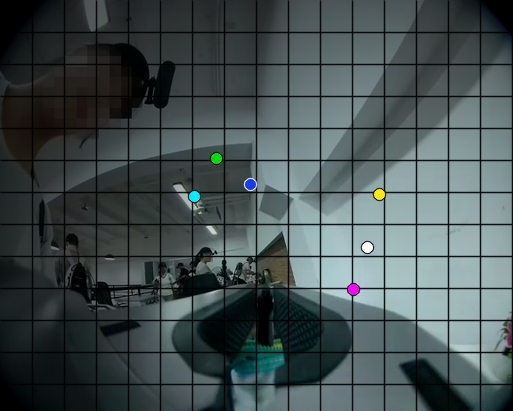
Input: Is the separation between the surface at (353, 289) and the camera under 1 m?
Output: yep
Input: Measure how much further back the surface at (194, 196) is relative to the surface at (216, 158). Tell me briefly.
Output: It's 2.21 m deeper.
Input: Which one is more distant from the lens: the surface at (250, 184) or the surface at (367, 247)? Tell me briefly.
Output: That's the surface at (250, 184).
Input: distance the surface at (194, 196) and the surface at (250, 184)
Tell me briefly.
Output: Best guess: 1.65 m.
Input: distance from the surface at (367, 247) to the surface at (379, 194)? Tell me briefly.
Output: 0.26 m or so.
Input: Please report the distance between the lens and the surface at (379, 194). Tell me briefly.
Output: The depth is 0.43 m.
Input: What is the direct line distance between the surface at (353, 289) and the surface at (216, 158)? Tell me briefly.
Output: Straight line: 1.49 m.
